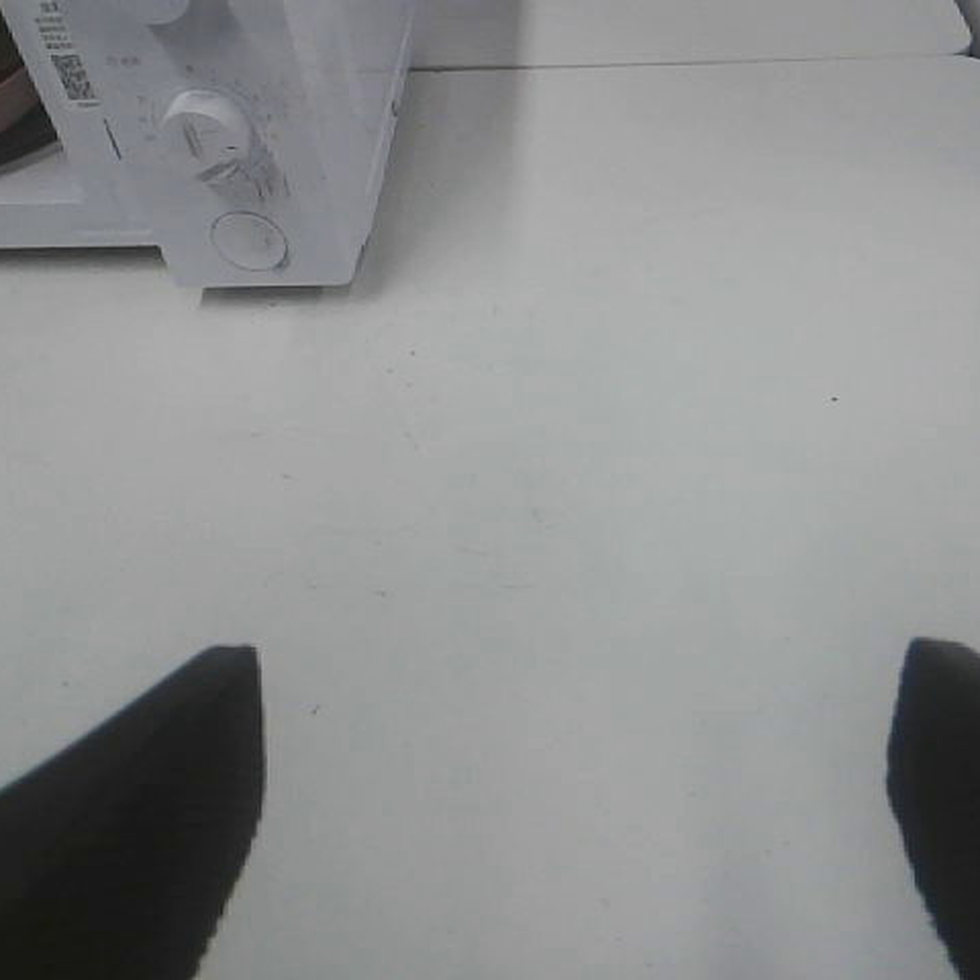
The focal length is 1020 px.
> with the microwave at column 207, row 131 stationary, does the gripper need to move left to line up with it? Answer yes or no.
yes
> Which direction must the round button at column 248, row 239 be moved, horizontally, to be centred in the photograph?
right
